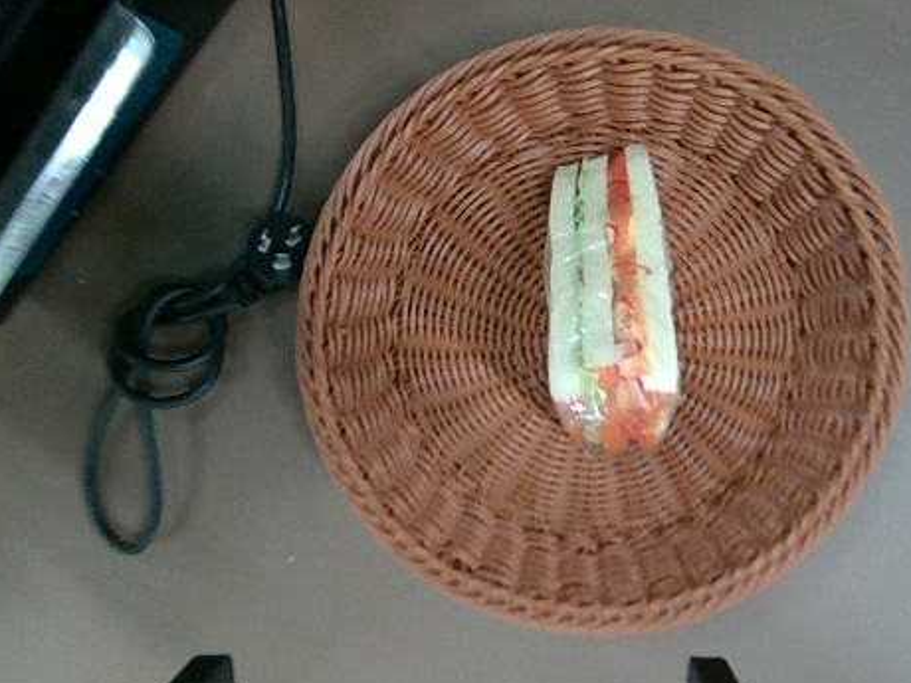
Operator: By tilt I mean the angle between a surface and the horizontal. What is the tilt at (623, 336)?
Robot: 41°
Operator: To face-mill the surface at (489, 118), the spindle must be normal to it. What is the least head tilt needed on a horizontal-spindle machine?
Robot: 29°
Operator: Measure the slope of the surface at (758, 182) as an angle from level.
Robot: 60°
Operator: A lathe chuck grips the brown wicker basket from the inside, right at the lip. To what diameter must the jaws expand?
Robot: 27.1 cm
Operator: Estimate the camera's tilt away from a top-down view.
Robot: 10°
